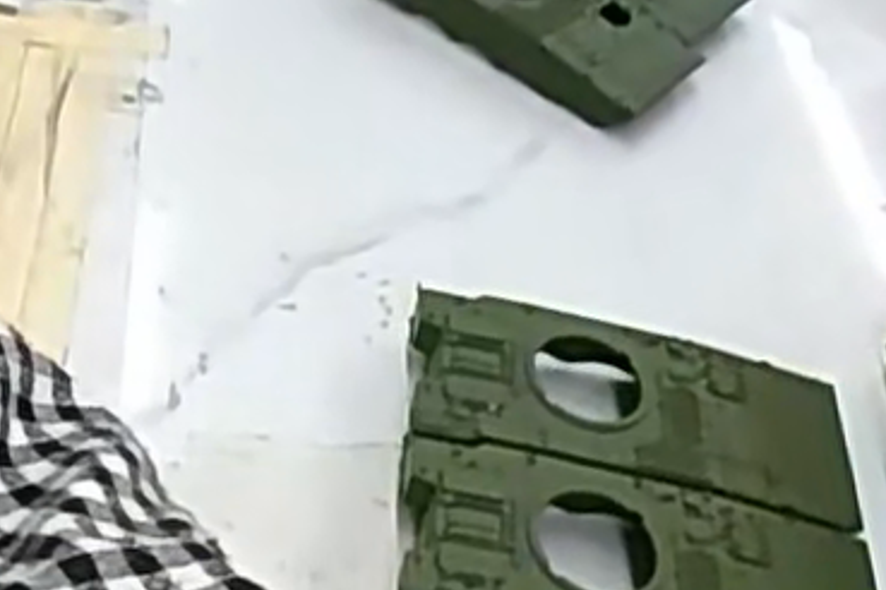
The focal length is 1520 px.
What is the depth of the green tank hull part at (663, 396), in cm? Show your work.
Endpoints: (410, 351), (847, 449)
True size ≈ 10.5 cm
Apparent size = √((847 - 410)² + (449 - 351)²) = 448 px
Depth = focal length · true size / apparent size = 1520 · 10.5 / 448 = 35.6 cm
